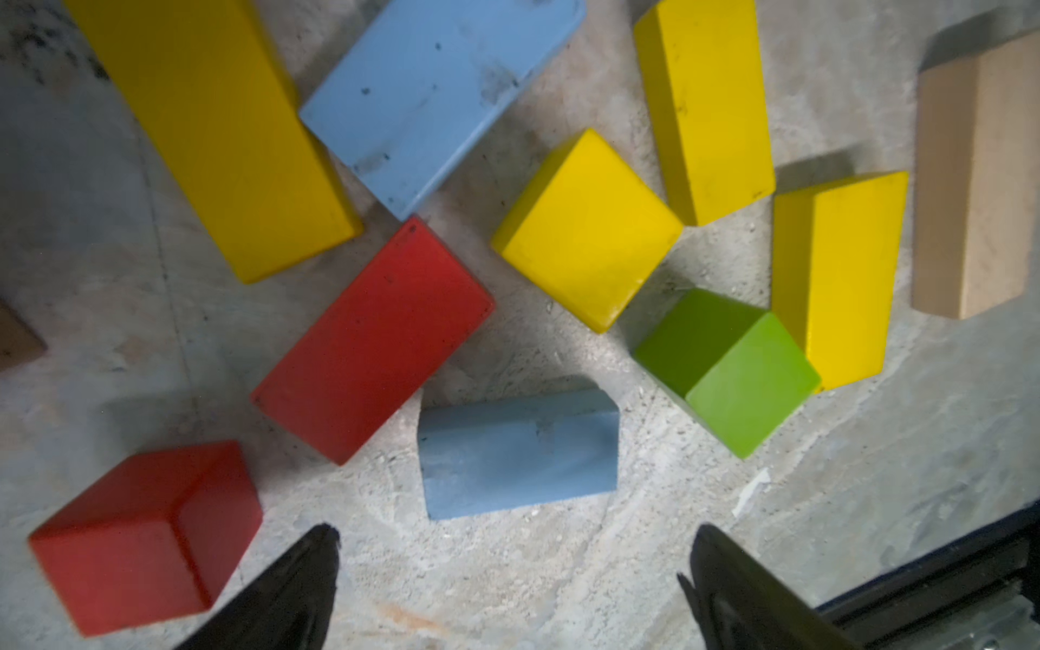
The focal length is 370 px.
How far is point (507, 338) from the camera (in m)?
0.115
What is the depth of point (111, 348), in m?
0.098
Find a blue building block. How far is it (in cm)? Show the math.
Location: (517, 453)
Endpoints: (419, 462), (618, 429)
Apparent size = √((618 - 419)² + (462 - 429)²) = 202 px
Actual size ≈ 6.0 cm
Depth = focal length × actual size / apparent size = 370 × 6.0 / 202 = 11.0 cm
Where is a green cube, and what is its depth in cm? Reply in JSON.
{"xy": [732, 370], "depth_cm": 9.5}
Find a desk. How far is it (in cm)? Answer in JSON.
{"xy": [843, 505], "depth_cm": 16.0}
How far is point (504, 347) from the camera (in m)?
0.115
